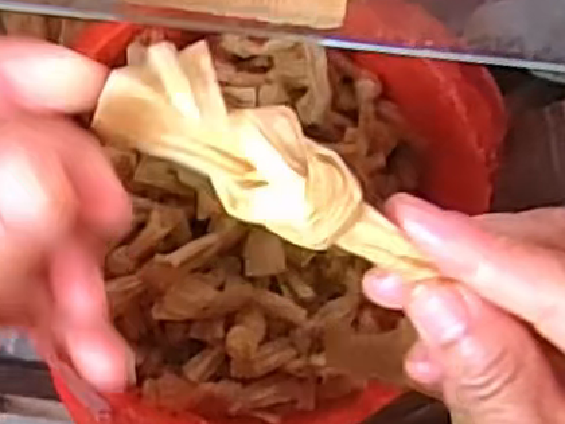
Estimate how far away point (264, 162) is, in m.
0.204
